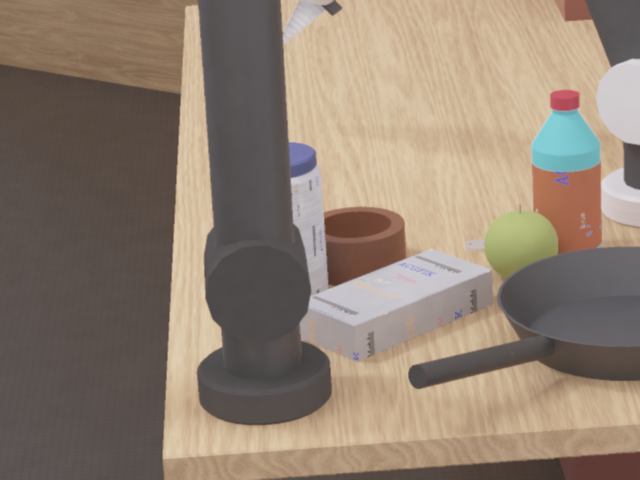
farther target (the bottle at 568,175, the spot at pixel 146,191) ... spot at pixel 146,191
the box at 396,304 z distance from camera (m) ... 2.16
the spot at pixel 294,157 camera range (m) ... 2.22
estimated depth of the spot at pixel 351,379 (m) ... 2.10
proximity winner the spot at pixel 593,293 vs the spot at pixel 515,171 ... spot at pixel 593,293
est. distance the box at 396,304 to the bottle at 568,175 (m) ... 0.25
straight-line distance the spot at pixel 515,171 to the spot at pixel 206,87 (m) ... 0.72
